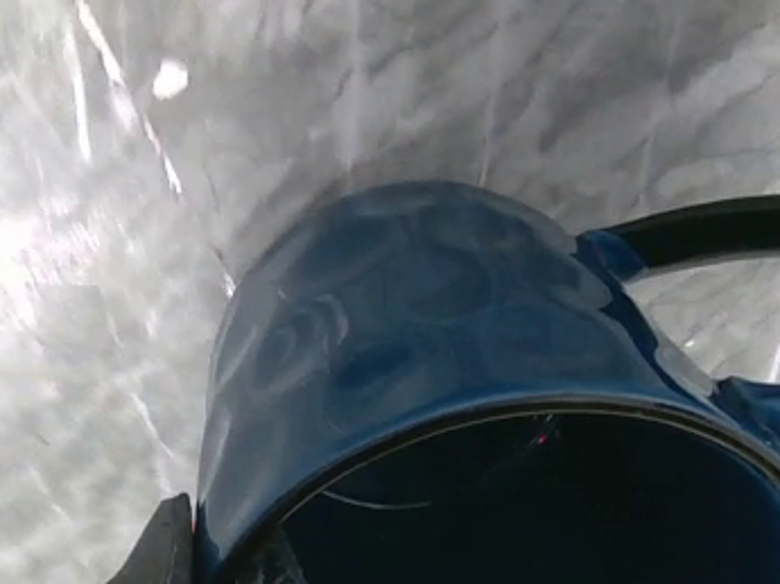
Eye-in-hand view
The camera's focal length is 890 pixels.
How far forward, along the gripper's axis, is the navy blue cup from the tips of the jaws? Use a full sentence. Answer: Measured along the approach axis, the fingertips are short of the navy blue cup by 2.0 centimetres.
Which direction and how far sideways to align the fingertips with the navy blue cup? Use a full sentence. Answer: The sideways correction needed to align the end effector with the navy blue cup is 6.5 centimetres right.
